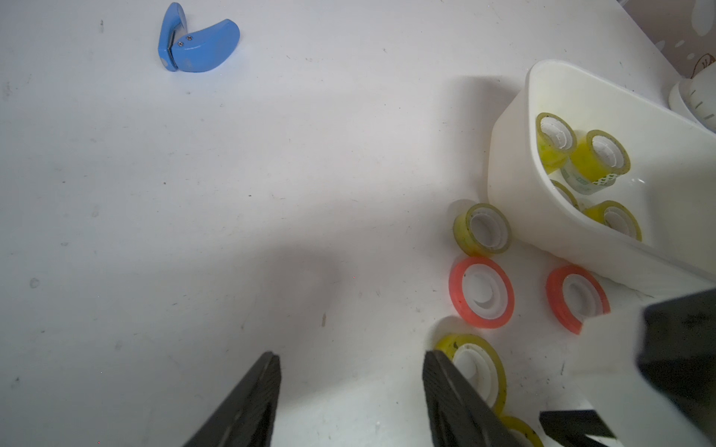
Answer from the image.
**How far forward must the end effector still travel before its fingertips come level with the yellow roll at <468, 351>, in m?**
0.053 m.

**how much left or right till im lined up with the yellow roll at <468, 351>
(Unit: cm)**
Right by 7.9 cm.

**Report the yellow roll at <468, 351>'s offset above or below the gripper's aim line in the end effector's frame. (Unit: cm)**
Down by 6.7 cm.

